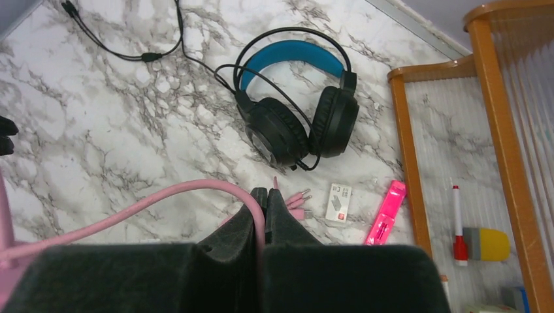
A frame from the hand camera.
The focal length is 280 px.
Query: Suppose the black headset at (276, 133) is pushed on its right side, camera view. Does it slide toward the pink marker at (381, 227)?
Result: No.
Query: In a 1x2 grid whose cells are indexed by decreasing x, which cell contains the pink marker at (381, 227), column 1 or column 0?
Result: Column 0.
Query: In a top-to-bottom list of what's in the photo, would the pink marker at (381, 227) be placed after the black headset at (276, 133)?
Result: Yes.
